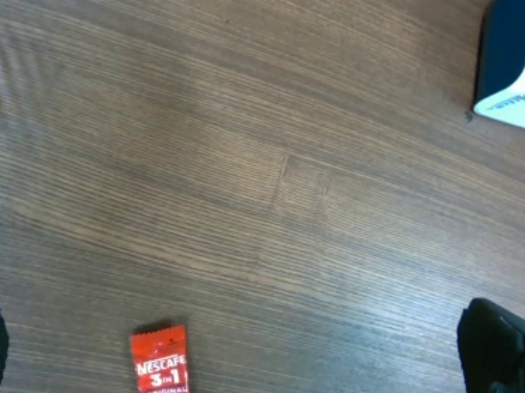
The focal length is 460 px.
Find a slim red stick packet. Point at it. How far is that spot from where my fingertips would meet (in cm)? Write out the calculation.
Where the fingertips would meet: pixel (231, 325), depth: about 9.5 cm
Slim red stick packet: pixel (159, 347), depth: about 28.5 cm
Ahead = object depth - fingertip depth = 28.5 - 9.5 = 19.0 cm
Right of the fingertips: about -4.7 cm
Down from the fingertips: about 8.1 cm
Straight-line distance = sqrt(ahead^2 + right^2 + down^2) = sqrt(19.0^2 + (-4.7)^2 + 8.1^2) = 21.2 cm
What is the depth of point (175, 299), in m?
0.30
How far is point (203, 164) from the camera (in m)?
0.31
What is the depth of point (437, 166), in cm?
37.0
